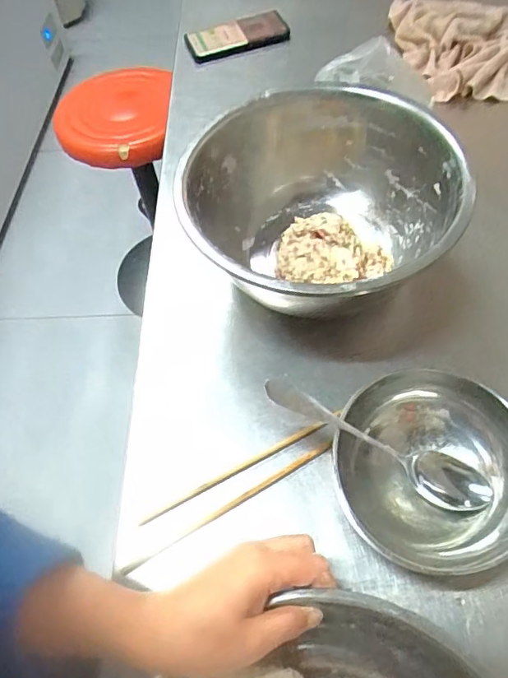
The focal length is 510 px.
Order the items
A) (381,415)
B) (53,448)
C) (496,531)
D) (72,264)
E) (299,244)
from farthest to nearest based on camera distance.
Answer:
(72,264), (53,448), (299,244), (381,415), (496,531)

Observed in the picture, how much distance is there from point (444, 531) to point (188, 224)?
13.14 inches

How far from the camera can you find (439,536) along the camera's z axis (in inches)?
15.84

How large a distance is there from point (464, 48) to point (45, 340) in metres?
1.256

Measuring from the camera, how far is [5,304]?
153.6cm

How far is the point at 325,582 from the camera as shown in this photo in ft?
1.065

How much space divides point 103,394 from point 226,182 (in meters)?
1.038

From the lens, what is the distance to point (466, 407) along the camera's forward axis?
0.418m

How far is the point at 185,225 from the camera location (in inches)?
17.68

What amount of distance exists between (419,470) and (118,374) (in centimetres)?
117.6

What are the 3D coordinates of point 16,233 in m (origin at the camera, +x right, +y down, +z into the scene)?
(-0.777, -0.345, 1.650)

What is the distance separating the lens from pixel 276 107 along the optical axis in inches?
22.25

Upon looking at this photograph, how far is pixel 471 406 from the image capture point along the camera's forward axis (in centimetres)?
41.7

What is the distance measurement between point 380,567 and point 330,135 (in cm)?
45.9

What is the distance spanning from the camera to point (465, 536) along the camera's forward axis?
394mm

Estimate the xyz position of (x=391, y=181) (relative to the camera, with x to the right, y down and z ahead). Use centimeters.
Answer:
(15.9, -18.2, 58.4)

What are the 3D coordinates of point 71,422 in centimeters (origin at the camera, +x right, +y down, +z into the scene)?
(-52.1, 23.9, 144.6)

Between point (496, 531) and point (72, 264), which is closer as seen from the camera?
point (496, 531)

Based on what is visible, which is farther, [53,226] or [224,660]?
[53,226]

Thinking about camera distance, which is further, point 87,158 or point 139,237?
point 139,237

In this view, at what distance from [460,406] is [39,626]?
0.336m

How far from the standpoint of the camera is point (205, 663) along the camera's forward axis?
283 mm

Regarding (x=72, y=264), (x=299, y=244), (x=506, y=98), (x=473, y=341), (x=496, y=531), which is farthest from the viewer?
(x=72, y=264)
